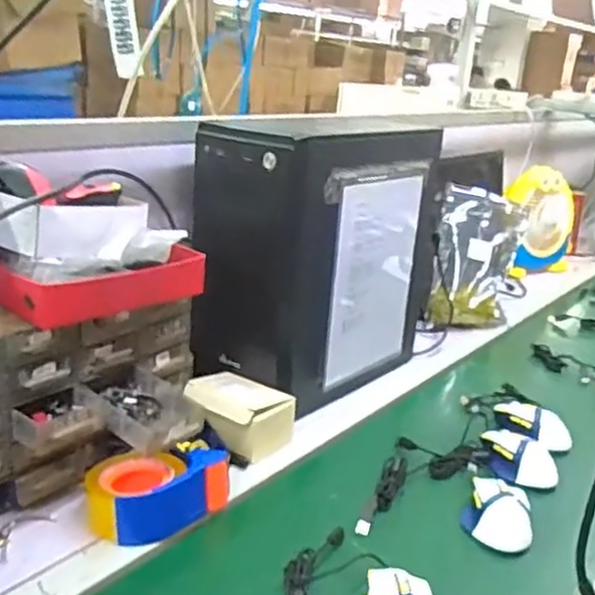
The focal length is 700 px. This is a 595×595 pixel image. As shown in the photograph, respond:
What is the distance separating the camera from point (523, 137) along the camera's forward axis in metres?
2.048

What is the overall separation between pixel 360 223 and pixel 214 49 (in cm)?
59.0

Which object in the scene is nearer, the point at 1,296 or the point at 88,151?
the point at 1,296

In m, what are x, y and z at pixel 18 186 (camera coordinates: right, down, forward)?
(-0.299, -0.119, 0.745)

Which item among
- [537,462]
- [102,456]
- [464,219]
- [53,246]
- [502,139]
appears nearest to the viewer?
[53,246]

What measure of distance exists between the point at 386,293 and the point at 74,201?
0.539 m

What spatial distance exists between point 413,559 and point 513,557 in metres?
0.118

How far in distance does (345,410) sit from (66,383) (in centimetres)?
48.2

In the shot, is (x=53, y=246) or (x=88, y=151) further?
(x=88, y=151)

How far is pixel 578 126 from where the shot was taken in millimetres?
2229

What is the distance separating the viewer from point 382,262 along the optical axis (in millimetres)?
1077

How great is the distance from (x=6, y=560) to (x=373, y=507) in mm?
398

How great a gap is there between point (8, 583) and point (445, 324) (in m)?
0.978

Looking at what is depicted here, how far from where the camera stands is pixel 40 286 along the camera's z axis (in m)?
0.713

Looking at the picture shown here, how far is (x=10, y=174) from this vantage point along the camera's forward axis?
760 millimetres

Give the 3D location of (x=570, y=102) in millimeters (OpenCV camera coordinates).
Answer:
(878, -629, 2263)

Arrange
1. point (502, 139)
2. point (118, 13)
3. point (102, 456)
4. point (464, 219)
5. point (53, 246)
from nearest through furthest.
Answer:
point (53, 246), point (102, 456), point (464, 219), point (118, 13), point (502, 139)

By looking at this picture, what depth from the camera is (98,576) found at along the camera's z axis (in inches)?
27.42

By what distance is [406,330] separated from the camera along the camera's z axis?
1.201 m

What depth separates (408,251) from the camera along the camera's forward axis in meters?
1.134

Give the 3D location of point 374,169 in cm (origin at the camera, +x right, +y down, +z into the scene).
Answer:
(11.1, -18.5, 100.8)

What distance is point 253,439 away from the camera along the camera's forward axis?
880mm

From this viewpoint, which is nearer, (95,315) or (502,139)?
(95,315)
